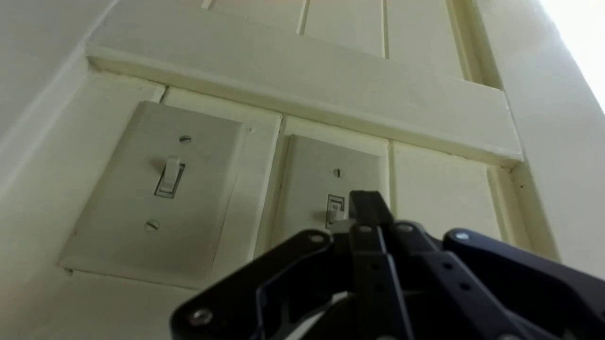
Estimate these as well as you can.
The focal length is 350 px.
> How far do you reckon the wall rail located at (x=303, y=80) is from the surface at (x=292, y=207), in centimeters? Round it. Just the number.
10
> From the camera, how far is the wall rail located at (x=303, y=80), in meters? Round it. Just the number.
0.25
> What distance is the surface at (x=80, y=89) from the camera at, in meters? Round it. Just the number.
0.22
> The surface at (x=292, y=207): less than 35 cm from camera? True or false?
True.
